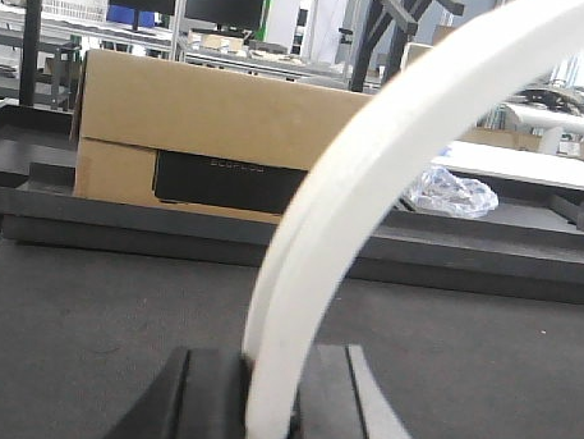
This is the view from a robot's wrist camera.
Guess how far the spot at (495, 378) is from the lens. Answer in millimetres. 814 millimetres
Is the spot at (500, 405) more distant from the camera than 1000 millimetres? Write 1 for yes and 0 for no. 0
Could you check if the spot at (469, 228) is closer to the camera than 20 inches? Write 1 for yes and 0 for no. 0
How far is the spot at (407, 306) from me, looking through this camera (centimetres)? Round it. 96 centimetres
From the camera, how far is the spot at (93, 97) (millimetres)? 863 millimetres
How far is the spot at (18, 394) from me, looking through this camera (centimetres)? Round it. 60 centimetres
